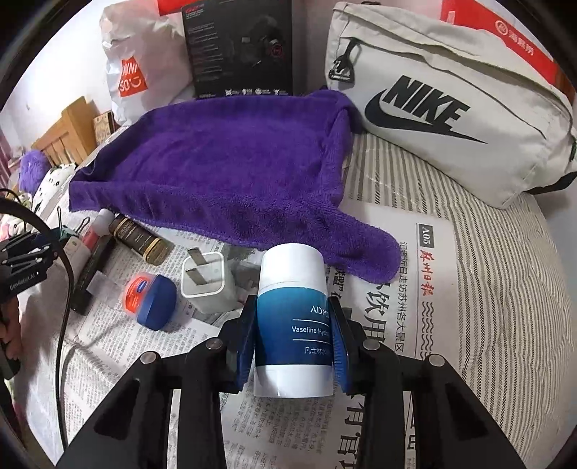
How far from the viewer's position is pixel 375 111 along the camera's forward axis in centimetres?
21.6

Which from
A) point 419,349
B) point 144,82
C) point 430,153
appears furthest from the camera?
point 144,82

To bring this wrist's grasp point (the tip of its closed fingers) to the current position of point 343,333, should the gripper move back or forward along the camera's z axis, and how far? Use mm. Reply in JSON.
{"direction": "back", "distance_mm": 46}

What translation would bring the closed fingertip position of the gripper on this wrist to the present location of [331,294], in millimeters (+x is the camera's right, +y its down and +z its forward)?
(23, -7, 4)

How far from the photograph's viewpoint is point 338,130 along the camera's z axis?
0.191 m

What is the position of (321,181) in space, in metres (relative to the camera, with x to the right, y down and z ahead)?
(0.019, -0.044, 0.147)

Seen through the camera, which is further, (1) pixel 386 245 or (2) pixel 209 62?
(2) pixel 209 62

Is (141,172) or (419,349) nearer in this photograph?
(419,349)

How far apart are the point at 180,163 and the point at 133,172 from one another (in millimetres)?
76

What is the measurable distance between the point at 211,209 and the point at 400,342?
5.73 inches

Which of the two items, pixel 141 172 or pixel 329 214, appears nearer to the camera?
pixel 329 214

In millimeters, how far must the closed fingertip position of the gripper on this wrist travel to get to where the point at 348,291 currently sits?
35

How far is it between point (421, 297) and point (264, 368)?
0.107m

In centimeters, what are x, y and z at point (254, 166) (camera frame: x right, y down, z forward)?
(-3.8, -7.7, 20.4)

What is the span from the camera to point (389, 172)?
0.679ft

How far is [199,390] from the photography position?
0.172 ft

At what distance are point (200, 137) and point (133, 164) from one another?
103mm

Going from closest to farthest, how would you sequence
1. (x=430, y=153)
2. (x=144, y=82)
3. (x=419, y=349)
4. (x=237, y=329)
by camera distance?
1. (x=237, y=329)
2. (x=419, y=349)
3. (x=430, y=153)
4. (x=144, y=82)

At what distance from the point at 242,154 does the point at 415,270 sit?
0.645ft

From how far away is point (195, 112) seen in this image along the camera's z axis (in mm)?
276

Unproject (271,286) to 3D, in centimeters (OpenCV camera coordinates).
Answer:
(-1.0, 1.9, 10.0)

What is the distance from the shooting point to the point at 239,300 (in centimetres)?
13.4

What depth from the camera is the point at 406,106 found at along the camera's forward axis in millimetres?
184

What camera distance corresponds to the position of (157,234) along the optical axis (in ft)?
0.542

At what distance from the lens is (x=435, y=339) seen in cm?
10.9

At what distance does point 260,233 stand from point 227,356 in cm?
8.6

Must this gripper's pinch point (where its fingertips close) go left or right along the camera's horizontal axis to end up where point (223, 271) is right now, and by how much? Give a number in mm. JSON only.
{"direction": "left", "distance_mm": 39}
